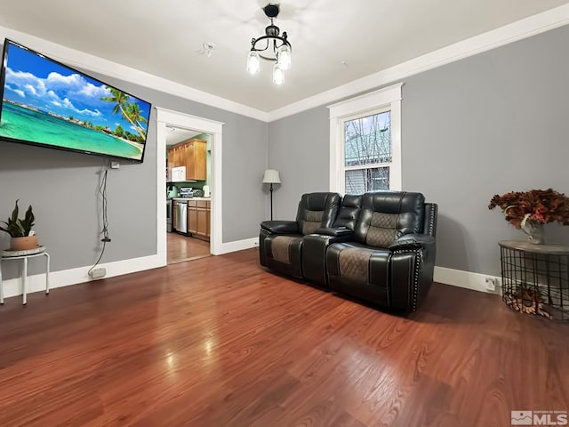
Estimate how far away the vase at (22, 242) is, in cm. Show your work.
Edges: (9, 244), (38, 242)
True size ≈ 25.8 cm
Size in pixels = √((38 − 9)² + (244 − 242)²) = 29 px
Focal length ≈ 250 px
Depth = focal length × true size ÷ size in pixels = 250 × 25.8 ÷ 29 = 222.4 cm
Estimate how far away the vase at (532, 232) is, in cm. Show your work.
Edges: (521, 223), (543, 243)
True size ≈ 24.7 cm
Size in pixels = √((543 − 521)² + (243 − 223)²) = 30 px
Depth = focal length × true size ÷ size in pixels = 250 × 24.7 ÷ 30 = 205.8 cm
